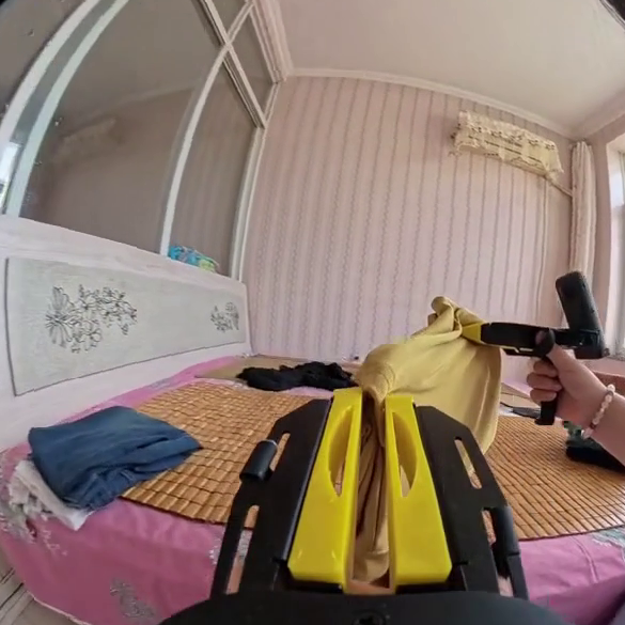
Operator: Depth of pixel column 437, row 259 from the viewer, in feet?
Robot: It's roughly 8.2 feet from the lens.
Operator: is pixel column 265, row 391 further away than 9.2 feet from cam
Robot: No
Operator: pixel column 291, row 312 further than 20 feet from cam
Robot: No
